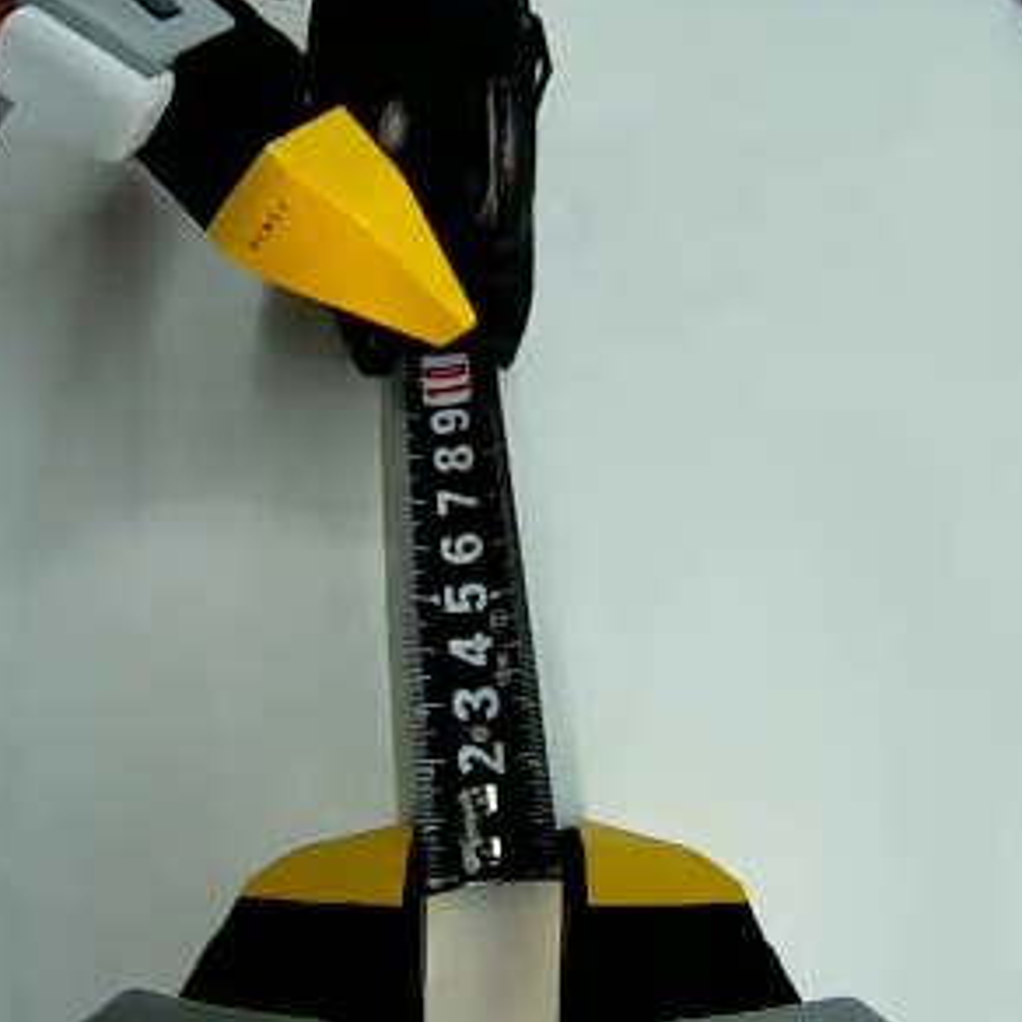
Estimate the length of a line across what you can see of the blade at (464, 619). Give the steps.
Actual size ≈ 1.9 cm
Edge pixels: (415, 624), (526, 614)
Size in the image = √((526 − 415)² + (624 − 614)²) = 111 px
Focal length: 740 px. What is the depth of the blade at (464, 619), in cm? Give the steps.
Distance = focal length × actual size ÷ size in the image = 740 × 1.9 ÷ 111 = 12.7 cm
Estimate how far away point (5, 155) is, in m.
0.244
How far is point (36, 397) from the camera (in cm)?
18.2
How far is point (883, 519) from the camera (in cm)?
16.0
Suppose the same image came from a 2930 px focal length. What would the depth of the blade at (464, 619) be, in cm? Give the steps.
Distance = focal length × actual size ÷ size in the image = 2930 × 1.9 ÷ 111 = 50.2 cm
